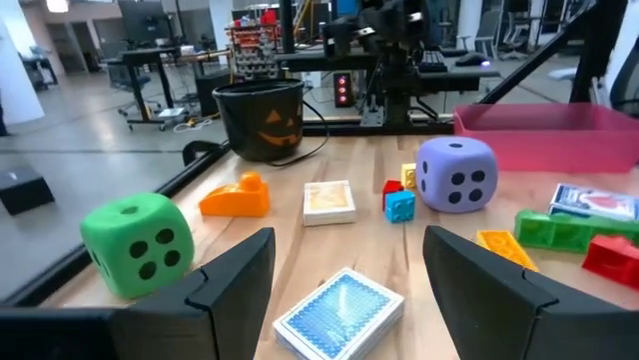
how far in front of the tool tip is the blue-backed card pack at pixel <331, 329>, along the approach
A) 9 cm
B) 5 cm
Answer: A) 9 cm
Give the two-axis move, ignoring depth, that centers the gripper on the blue-backed card pack at pixel <331, 329>.
A) 0 cm left / 13 cm down
B) 0 cm left / 13 cm up
Answer: A) 0 cm left / 13 cm down
